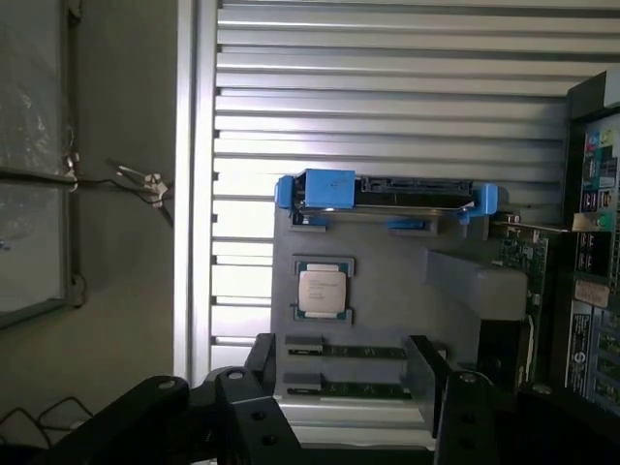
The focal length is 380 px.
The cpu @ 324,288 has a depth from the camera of 34.4 centimeters.
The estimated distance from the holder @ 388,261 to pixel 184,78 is 25.6 centimeters.
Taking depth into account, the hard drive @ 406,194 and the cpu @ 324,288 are 15.9 centimeters apart.
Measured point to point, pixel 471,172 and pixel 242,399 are 33.2 centimeters apart.
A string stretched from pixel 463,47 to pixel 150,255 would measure 109.3 centimeters.
